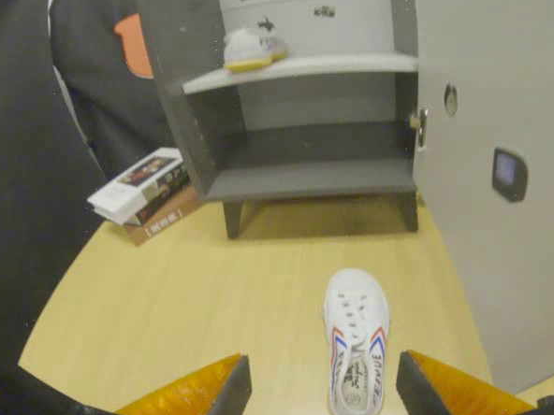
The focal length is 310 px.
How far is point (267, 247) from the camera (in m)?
0.556
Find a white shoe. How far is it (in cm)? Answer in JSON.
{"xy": [356, 344], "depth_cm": 33.1}
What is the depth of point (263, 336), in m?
0.415
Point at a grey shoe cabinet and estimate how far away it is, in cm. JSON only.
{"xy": [307, 172], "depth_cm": 49.3}
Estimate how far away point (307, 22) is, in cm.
43.6
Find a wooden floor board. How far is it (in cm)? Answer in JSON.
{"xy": [176, 303], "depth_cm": 47.4}
